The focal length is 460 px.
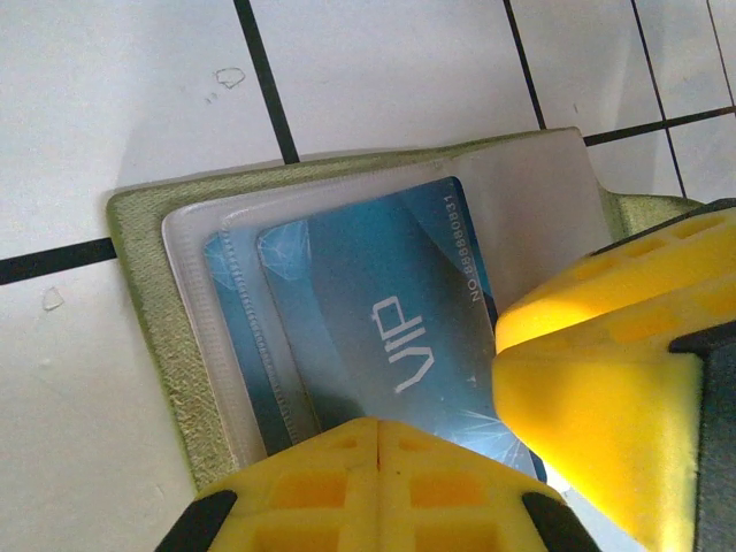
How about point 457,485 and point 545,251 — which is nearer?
point 457,485

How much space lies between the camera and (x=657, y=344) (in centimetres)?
6.6

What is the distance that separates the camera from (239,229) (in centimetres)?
8.7

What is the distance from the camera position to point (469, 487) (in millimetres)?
70

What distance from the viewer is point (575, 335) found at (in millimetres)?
82

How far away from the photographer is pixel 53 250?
7.6 centimetres

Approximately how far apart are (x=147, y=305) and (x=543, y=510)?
0.236 ft

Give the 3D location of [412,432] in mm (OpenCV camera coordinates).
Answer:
(9, 29, 84)

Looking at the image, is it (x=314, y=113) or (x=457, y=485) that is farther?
(x=314, y=113)

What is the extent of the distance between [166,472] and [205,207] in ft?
0.160

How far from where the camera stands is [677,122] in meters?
0.222

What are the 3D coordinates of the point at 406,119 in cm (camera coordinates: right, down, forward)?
(1.1, -4.3, 12.3)

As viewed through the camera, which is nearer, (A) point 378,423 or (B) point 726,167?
(A) point 378,423

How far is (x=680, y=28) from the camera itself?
0.775ft

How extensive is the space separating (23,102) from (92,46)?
16mm

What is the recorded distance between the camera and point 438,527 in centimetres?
5.8

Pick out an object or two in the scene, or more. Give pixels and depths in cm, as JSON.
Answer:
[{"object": "card holder", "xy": [144, 247], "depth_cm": 8.3}, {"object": "blue VIP card", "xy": [380, 299], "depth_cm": 9.9}]

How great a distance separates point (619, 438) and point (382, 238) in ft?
0.191
